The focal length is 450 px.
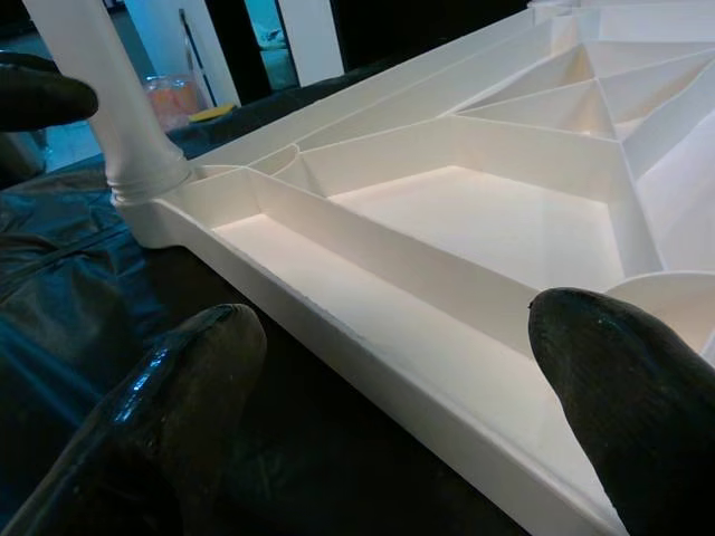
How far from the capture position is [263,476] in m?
0.145

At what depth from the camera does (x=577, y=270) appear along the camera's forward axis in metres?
0.180

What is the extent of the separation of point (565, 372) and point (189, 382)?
6.8 centimetres

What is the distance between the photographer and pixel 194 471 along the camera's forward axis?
7.0cm

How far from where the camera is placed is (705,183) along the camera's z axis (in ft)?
0.700

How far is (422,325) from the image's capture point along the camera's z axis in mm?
180

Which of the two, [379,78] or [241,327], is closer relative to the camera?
[241,327]

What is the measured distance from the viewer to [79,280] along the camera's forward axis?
0.986ft

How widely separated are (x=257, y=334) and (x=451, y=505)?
0.077 m

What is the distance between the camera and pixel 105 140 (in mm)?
286

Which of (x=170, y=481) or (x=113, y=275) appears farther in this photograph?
(x=113, y=275)

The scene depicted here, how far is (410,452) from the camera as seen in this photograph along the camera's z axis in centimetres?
14.2

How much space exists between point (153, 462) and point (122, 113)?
0.904ft

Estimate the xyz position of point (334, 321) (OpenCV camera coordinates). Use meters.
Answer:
(-0.007, 0.019, 0.144)

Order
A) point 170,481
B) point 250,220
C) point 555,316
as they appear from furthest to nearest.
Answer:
point 250,220 > point 555,316 > point 170,481

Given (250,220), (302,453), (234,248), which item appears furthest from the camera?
(250,220)

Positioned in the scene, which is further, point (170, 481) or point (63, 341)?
point (63, 341)

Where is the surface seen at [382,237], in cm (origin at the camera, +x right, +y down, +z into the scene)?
(1.1, -1.1, 19.7)

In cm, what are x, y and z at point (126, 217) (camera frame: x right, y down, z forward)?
(-15.5, -3.0, 30.3)

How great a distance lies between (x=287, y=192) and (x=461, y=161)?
0.118 meters

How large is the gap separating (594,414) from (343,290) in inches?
5.69

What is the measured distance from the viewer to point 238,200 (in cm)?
29.4
